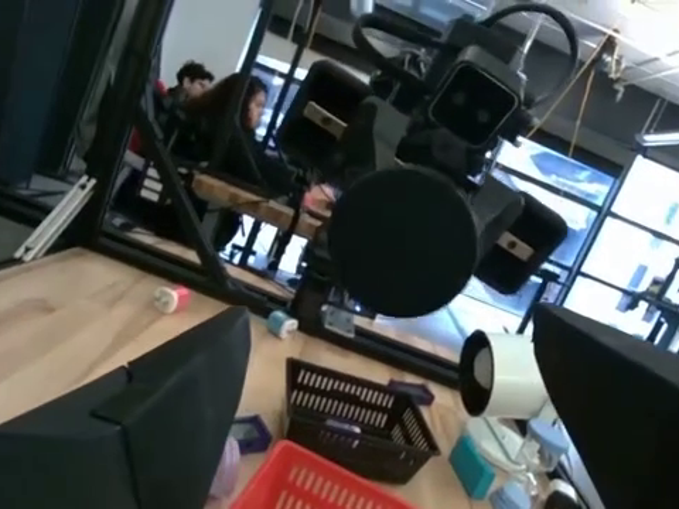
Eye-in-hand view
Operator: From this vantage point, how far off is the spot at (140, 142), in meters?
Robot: Approx. 0.69 m.
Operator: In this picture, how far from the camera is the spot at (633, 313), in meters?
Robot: Approx. 3.84 m.
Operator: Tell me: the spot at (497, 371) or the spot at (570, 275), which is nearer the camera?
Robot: The spot at (497, 371).
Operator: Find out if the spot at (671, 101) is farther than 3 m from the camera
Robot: Yes.
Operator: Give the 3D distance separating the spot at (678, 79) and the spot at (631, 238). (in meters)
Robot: Approx. 1.34 m.
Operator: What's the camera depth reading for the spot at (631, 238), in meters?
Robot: Approx. 3.99 m.
